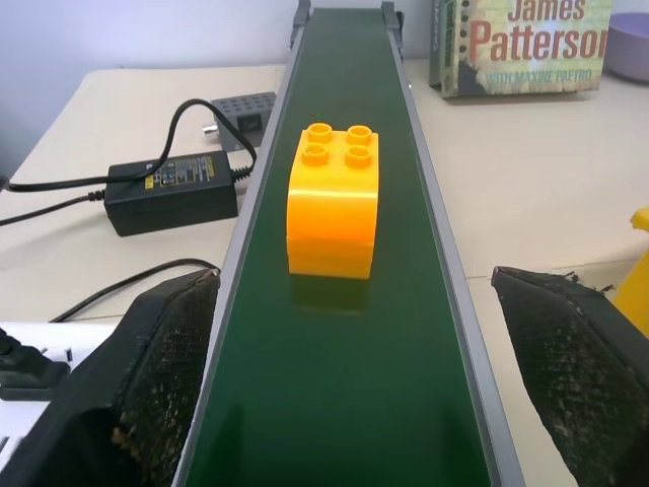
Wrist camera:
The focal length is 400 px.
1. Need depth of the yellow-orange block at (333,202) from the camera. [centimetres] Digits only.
12.9
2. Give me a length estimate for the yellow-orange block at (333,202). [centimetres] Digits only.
5.5
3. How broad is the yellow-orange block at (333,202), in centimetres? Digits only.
2.9
